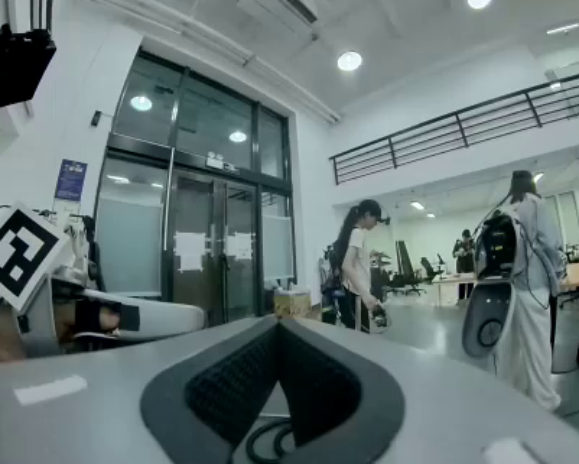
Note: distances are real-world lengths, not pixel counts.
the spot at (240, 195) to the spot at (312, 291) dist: 2.4 meters.
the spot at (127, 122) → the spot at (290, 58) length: 3.5 meters.
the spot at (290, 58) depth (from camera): 3.8 meters.
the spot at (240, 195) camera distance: 3.7 meters.
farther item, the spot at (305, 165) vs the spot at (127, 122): The spot at (305, 165).
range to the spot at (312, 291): 4.4 meters.
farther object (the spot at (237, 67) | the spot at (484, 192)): The spot at (484, 192).
